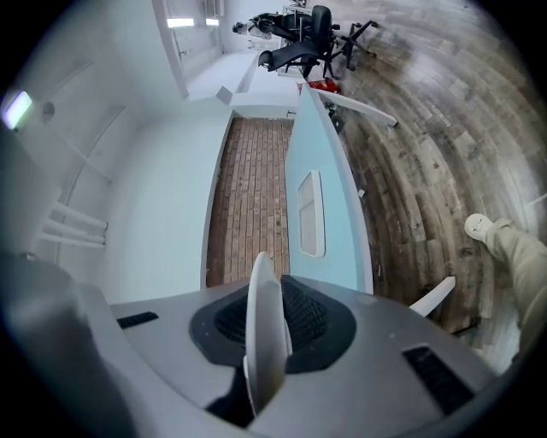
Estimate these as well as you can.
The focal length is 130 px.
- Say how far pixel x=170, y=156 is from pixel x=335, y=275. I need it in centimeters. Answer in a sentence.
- As the crow flies, pixel x=170, y=156 to pixel x=335, y=275 is 177.1 cm.
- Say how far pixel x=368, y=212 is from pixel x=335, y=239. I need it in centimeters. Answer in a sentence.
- As the crow flies, pixel x=368, y=212 to pixel x=335, y=239 is 104.9 cm.
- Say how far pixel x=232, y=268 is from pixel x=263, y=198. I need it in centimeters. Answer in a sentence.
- As the crow flies, pixel x=232, y=268 to pixel x=263, y=198 is 68.6 cm.
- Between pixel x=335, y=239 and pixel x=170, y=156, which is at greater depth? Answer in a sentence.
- Ranking pixel x=335, y=239 and pixel x=170, y=156 by depth, the farther comes out as pixel x=170, y=156.
